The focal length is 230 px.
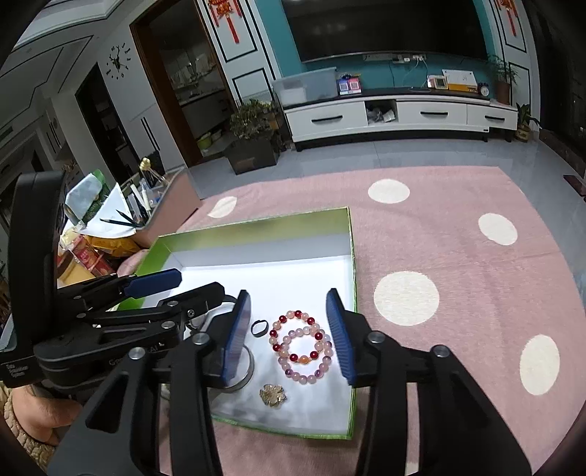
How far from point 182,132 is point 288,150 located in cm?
141.5

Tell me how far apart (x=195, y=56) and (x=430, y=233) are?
4.331m

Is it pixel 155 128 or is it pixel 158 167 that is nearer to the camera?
pixel 158 167

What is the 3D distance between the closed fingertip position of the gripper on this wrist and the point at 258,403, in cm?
12.8

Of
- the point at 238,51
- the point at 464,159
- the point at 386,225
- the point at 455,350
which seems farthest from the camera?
the point at 238,51

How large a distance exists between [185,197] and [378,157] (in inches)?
51.65

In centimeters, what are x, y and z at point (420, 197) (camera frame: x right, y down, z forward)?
(21.0, -6.6, 31.5)

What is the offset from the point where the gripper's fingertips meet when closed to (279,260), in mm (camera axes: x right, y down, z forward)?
(-15, -7, 165)

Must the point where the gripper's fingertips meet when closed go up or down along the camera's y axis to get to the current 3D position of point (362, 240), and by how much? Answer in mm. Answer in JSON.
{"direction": "up", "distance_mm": 34}

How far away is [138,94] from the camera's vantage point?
175.9 centimetres

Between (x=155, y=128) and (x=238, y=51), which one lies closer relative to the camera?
(x=238, y=51)

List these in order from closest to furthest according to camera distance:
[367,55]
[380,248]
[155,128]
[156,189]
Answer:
[380,248] → [156,189] → [367,55] → [155,128]

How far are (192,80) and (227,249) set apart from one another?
4.212 m

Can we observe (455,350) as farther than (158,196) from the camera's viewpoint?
No

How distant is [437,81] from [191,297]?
2.098m

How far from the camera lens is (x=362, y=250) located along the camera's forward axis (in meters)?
0.275

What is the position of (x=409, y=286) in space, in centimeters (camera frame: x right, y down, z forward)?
(13.0, 5.3, 21.7)

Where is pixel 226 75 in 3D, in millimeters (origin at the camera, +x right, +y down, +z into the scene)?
(-573, -1476, 1594)

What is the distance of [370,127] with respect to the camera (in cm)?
146.0

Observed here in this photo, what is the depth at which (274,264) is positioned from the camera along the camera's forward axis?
295 mm

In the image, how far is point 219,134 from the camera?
320.7 cm

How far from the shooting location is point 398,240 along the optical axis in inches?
10.54

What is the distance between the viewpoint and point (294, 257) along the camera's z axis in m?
0.287

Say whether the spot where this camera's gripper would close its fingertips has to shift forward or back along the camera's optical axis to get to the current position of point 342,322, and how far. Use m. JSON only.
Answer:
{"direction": "back", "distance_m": 0.039}

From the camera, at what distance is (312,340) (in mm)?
205

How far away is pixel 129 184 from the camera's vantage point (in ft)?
1.554

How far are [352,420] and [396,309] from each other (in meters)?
0.138
